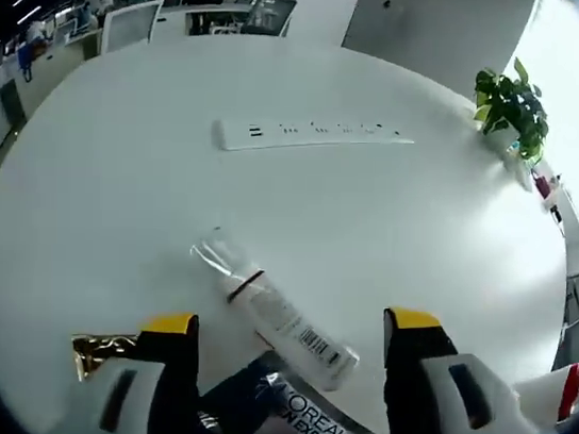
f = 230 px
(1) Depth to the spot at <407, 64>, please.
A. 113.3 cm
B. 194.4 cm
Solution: B.
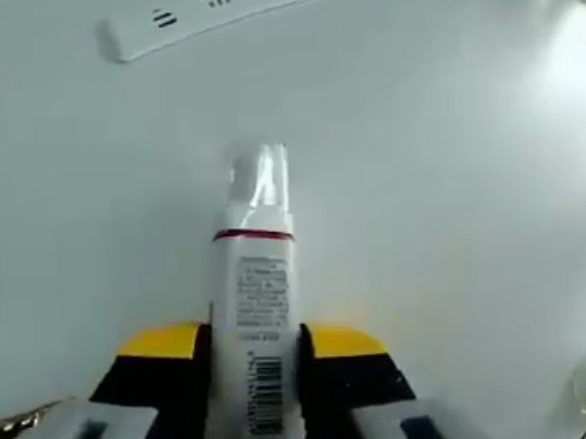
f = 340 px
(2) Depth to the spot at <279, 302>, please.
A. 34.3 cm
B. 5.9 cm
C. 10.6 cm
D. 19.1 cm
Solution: C.
